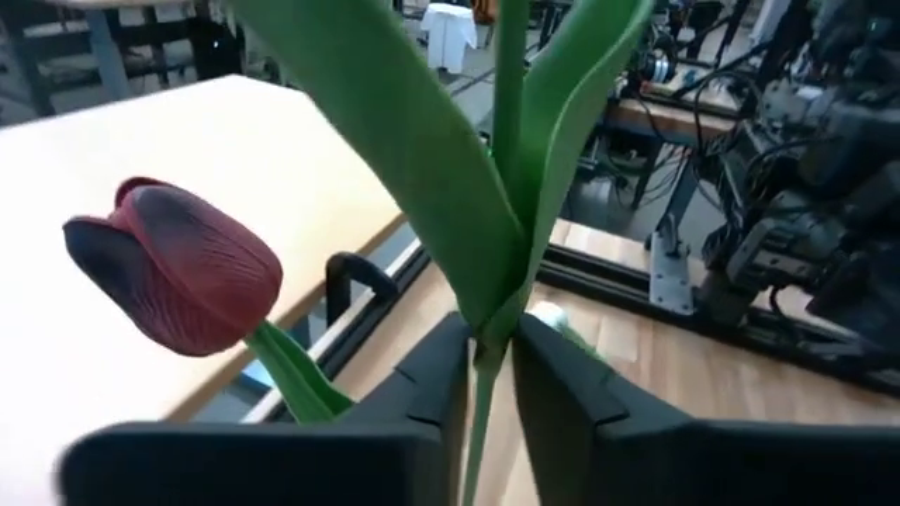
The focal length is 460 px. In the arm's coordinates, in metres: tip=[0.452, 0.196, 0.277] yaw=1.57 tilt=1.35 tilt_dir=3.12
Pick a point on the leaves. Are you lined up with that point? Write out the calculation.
Leaves: at (423, 156)
Where the gripper would land if it went straight down: (495, 336)
Error right in the picture ≈ -0.019 m
Error up in the picture ≈ -0.006 m, ignoring height (the point only appears above the landing spot because of the viewpoint)
Picture right, in the arm's axes = (cos(yaw), sin(yaw)) = (cos(1.57), sin(1.57)) = (0.001, 1.000)
Picture up, in the arm's axes = (-sin(yaw), cos(yaw)) = (-1.000, 0.001)
Move = error right · picture right + error up · picture up = -0.019 · (0.001, 1.000) + (-0.006) · (-1.000, 0.001) = (0.006, -0.019) m
New position = tip + move = (0.452, 0.196) + (0.006, -0.019) = (0.458, 0.177) m
Distance to move = √(0.006² + (-0.019)²) = 0.01992 m
Lined up (within 0.02 m)? 0.01992 < 0.02, so yes
